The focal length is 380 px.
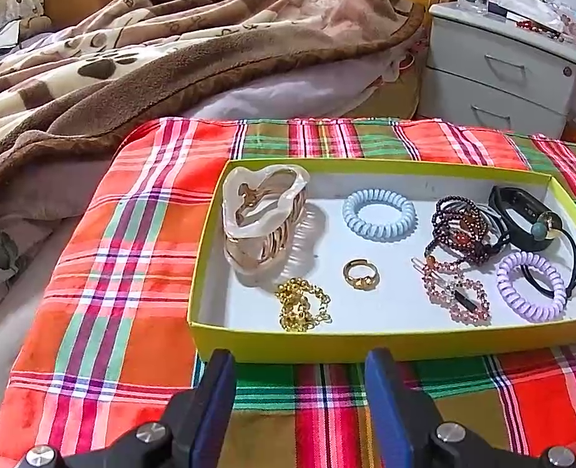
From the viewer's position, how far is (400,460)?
0.072 metres

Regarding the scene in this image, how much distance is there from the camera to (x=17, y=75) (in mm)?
732

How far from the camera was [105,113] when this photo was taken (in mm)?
454

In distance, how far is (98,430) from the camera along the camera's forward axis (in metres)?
0.158

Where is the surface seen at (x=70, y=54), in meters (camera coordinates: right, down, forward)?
(-0.576, -0.485, 0.822)

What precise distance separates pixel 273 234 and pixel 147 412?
12.0cm

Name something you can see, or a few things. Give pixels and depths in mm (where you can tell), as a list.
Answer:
- purple coil tie (533, 296)
- gold ring (361, 274)
- gold chain (303, 306)
- plaid cloth (105, 268): 243 mm

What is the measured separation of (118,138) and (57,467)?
1.464ft

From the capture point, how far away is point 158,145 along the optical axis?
14.32 inches

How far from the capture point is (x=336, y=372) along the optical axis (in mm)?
190

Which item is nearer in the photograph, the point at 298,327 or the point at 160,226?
the point at 298,327

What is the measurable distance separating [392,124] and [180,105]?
285 millimetres

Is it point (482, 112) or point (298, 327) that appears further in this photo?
point (482, 112)

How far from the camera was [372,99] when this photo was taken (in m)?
0.799

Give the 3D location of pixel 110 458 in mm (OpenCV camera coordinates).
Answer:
(-38, 46, 64)

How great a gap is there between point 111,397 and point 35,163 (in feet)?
1.054

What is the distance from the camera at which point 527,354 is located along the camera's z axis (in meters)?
0.191

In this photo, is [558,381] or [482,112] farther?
[482,112]
